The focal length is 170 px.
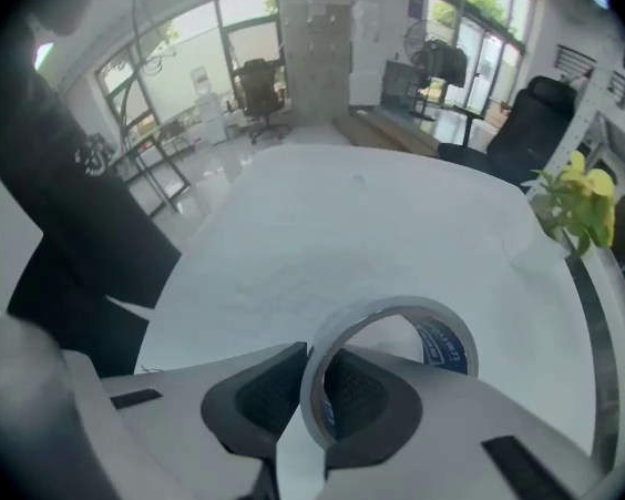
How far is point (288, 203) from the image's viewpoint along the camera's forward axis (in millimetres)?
229

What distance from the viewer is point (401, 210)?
0.666ft

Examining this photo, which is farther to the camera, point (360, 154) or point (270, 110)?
point (270, 110)

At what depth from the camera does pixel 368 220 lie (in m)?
0.198

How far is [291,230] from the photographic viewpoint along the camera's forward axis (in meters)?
0.202

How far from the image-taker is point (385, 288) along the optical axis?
5.88 inches

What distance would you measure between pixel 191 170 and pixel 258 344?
281.9cm

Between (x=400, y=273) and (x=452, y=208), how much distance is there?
0.487 ft

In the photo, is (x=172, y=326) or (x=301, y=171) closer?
(x=172, y=326)

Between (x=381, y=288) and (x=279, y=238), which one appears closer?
(x=381, y=288)

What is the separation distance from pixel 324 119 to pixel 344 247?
9.256 ft

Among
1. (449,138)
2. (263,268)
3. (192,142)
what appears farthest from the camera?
(192,142)

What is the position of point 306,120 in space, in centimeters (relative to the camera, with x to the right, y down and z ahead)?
(-11.4, -193.7, 219.0)

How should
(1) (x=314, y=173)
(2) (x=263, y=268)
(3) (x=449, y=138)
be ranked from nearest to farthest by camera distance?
(2) (x=263, y=268)
(1) (x=314, y=173)
(3) (x=449, y=138)

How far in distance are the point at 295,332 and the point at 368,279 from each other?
8.4cm

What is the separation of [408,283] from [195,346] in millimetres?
224

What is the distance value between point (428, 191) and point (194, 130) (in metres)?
3.174

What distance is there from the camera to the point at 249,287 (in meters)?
0.167

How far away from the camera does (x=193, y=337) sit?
14.2cm

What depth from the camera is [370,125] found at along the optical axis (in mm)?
1797

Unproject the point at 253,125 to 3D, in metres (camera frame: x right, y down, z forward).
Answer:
(-0.958, -1.977, 2.305)

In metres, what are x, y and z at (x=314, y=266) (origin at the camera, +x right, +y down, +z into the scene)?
(0.002, 0.017, 0.171)

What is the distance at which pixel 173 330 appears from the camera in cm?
14.7
